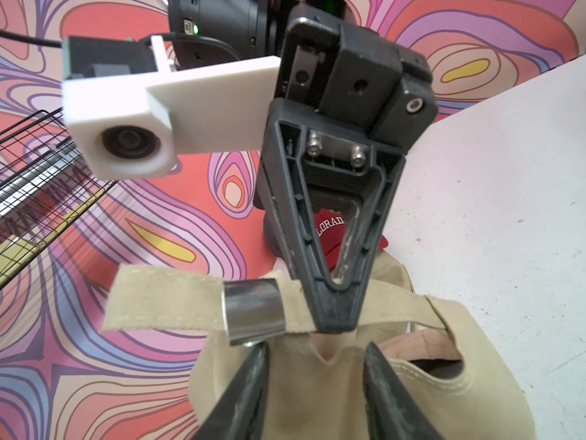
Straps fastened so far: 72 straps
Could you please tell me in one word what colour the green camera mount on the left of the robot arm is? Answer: White
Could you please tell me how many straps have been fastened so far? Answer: 72 straps
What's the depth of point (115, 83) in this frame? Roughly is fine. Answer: 10 cm
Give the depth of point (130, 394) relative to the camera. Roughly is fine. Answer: 45 cm
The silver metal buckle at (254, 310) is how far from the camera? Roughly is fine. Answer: 8 cm
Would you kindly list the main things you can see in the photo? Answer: Robot gripper, small camera, beige fabric item with strap, metal buckle, red item with lettering, wire rack, patterned backdrop, white surface
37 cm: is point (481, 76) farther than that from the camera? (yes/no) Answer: yes
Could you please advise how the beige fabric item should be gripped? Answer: Gently, by its strap
